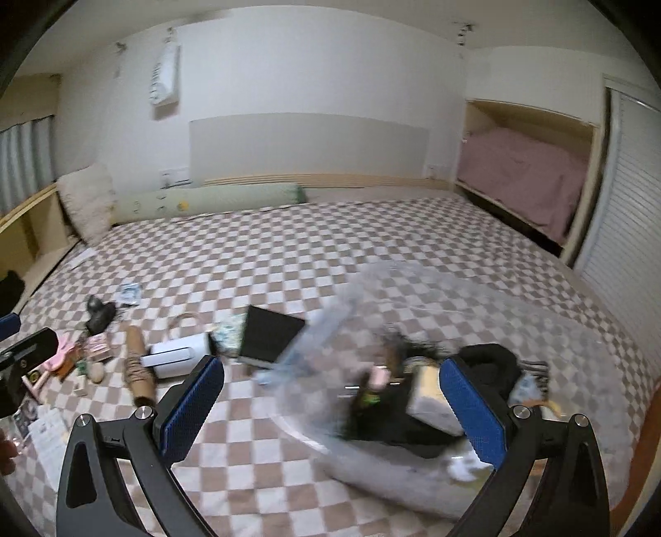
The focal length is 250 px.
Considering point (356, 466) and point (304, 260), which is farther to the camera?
point (304, 260)

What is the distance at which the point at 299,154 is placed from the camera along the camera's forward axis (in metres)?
1.04

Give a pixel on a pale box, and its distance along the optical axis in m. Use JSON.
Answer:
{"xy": [431, 402], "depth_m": 0.176}

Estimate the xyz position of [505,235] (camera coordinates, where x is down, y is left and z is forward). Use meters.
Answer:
(-0.207, -0.728, 0.885)

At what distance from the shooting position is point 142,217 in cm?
85.5

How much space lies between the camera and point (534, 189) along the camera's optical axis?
77.3 centimetres

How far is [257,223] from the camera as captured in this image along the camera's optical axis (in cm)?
89.2

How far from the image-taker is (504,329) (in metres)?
0.29

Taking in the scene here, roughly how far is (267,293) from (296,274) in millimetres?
100

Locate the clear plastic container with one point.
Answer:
(558, 338)

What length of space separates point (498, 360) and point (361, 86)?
1181 millimetres

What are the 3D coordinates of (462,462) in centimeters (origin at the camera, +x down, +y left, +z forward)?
(16.8, -12.3, 17.5)

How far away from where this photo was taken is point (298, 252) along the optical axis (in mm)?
728

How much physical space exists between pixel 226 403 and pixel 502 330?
42.4cm

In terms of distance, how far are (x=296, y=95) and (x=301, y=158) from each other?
30.5 centimetres

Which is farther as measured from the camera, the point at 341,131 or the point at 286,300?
the point at 341,131

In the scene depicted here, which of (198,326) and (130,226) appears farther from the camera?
(130,226)

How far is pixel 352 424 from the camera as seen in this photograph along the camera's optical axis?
215 mm

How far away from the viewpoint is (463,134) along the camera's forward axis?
3.652 feet
